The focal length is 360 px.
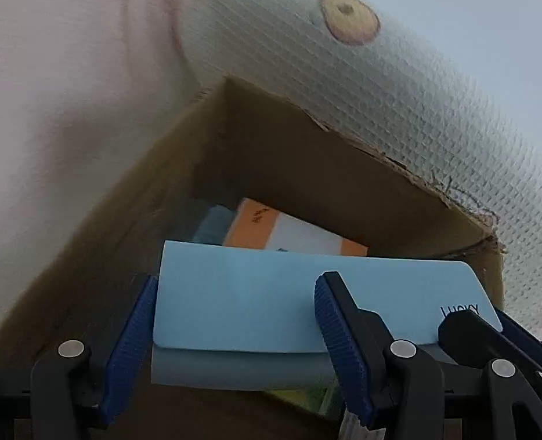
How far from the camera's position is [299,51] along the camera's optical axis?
9.31 inches

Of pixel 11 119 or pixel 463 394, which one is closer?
pixel 463 394

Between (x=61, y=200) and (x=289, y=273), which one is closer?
(x=289, y=273)

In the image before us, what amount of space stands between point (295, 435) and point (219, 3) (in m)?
0.367

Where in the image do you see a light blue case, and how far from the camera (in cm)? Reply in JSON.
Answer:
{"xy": [250, 308], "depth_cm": 12.2}

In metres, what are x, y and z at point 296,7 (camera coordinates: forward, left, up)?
(0.234, -0.021, 0.159)

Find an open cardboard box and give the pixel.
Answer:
(367, 175)

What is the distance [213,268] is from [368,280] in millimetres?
63

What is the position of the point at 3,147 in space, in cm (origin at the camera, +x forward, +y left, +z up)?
(25.4, 24.2, 6.2)

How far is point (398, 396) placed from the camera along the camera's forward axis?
2.72 inches

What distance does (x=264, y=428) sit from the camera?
28.1 cm

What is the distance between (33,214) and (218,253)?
10.11 inches

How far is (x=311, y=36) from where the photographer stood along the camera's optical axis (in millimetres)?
235

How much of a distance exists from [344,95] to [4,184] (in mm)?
309

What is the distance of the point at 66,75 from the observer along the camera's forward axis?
0.274 m

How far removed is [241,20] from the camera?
229 mm

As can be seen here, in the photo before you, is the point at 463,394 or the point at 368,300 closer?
the point at 463,394

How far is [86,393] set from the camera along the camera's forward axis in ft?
0.209

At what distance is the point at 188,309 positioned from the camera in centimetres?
11.6
